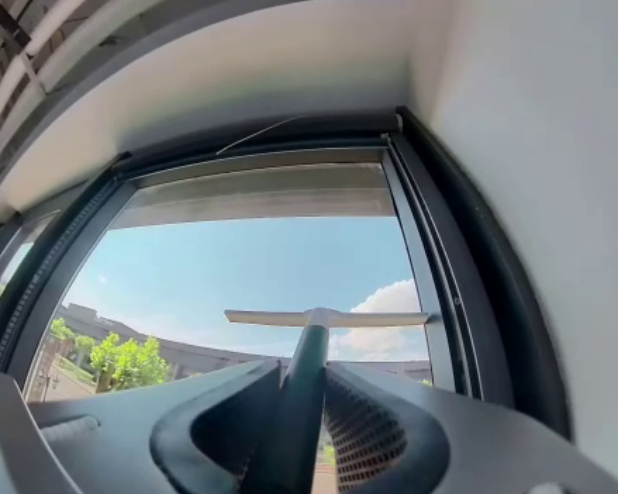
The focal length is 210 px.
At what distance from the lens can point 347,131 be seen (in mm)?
424

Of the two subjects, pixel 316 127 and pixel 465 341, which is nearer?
pixel 465 341

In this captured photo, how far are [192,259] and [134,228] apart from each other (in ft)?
0.881

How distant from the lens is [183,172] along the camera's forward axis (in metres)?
0.511

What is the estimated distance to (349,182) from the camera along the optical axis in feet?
1.707

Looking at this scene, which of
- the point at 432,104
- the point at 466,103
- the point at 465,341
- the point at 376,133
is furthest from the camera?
the point at 376,133

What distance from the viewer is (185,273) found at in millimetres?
405

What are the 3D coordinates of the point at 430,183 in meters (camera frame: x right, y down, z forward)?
(0.173, -0.093, 0.277)

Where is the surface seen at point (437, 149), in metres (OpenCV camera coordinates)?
(0.203, -0.157, 0.296)

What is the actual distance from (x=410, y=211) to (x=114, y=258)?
68.8cm

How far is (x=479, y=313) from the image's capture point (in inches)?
6.10

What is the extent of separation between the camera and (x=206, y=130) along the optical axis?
0.533 meters

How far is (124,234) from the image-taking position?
0.495 metres

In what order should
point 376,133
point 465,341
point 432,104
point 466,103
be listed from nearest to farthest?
point 465,341 → point 466,103 → point 432,104 → point 376,133

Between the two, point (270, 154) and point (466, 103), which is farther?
point (270, 154)

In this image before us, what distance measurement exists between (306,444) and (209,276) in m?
0.385

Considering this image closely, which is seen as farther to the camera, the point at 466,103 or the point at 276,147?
the point at 276,147

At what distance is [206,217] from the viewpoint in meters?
0.512

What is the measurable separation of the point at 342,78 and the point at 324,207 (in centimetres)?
31.1

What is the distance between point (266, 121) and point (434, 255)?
51.4 centimetres

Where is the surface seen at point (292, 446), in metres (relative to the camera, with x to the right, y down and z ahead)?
(-0.007, 0.083, 0.067)

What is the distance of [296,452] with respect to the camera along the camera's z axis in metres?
0.064

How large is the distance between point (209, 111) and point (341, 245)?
49.8 cm
